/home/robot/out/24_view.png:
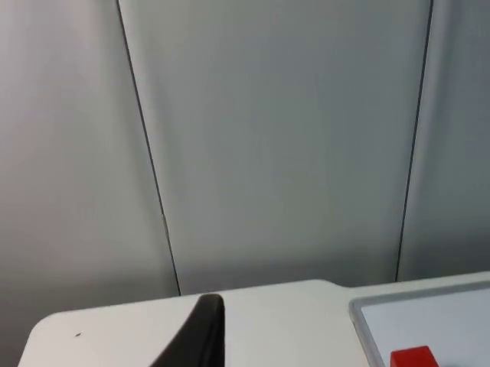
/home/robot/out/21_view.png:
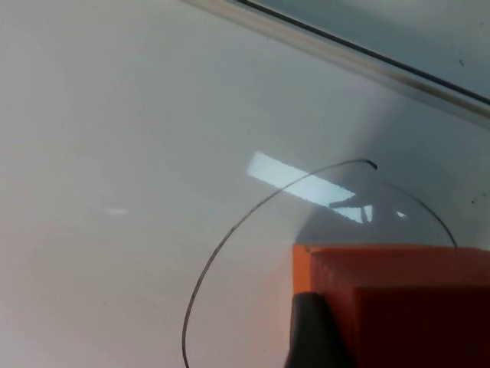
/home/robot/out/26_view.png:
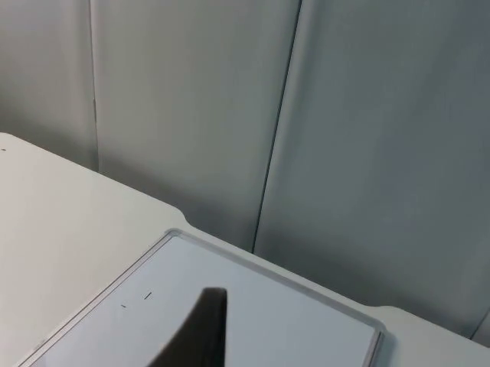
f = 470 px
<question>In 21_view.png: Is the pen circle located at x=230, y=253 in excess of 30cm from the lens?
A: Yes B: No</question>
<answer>B</answer>
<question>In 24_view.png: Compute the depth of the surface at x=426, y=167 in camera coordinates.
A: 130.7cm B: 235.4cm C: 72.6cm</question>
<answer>C</answer>
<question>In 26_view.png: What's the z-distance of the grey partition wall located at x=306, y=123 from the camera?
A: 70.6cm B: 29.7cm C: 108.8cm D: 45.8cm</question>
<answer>A</answer>
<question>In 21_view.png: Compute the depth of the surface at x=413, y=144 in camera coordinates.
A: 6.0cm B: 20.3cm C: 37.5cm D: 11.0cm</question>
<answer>B</answer>
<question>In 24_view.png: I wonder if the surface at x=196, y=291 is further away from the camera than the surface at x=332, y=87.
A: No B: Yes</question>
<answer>B</answer>
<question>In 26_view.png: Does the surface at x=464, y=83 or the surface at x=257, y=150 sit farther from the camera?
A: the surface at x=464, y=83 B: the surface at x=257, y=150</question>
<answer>B</answer>
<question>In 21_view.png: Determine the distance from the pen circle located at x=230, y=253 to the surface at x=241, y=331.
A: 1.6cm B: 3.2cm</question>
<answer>B</answer>
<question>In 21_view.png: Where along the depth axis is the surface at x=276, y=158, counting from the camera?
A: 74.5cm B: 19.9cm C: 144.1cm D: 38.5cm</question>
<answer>B</answer>
